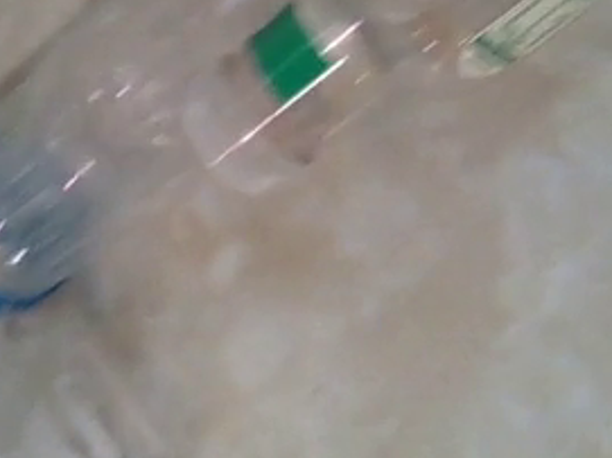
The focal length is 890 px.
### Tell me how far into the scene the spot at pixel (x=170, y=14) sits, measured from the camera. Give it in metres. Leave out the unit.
0.322

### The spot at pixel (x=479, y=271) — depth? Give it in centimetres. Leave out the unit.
25.7

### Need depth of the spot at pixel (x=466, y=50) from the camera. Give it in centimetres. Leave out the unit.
26.2

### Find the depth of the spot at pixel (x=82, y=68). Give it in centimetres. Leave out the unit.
34.2

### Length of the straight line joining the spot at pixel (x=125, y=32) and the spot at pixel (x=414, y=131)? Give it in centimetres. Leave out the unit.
12.8

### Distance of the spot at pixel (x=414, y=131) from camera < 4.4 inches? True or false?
False

